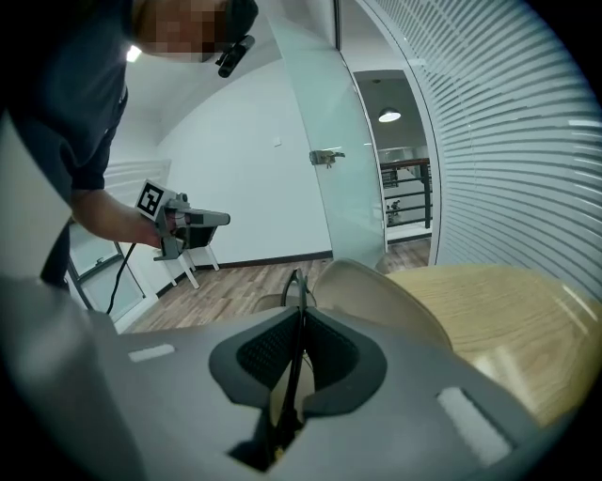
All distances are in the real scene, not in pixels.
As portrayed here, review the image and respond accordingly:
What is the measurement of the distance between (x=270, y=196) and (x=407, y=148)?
3.813 m

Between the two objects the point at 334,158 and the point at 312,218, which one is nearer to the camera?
the point at 334,158

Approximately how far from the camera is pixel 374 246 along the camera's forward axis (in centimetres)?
132.6

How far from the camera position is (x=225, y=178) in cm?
166.5

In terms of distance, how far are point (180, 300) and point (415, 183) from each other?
362.7 cm

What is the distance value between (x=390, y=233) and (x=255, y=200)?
1871mm

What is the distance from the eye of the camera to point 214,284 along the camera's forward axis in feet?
5.902

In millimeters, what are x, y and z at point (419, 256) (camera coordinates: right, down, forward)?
(1312, 214, 1322)

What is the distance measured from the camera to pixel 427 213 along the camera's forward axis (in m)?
1.599

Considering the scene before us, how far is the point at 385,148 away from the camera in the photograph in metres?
2.962

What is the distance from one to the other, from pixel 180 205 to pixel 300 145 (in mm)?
1514

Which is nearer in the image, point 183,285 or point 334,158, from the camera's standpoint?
point 334,158

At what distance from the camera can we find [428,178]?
55.84 inches

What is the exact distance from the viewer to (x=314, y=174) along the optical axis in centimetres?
146.7

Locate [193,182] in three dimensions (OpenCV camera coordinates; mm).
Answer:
(-1693, -854, 1780)

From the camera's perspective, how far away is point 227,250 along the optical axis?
6.891 ft

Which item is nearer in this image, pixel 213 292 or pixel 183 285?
pixel 213 292
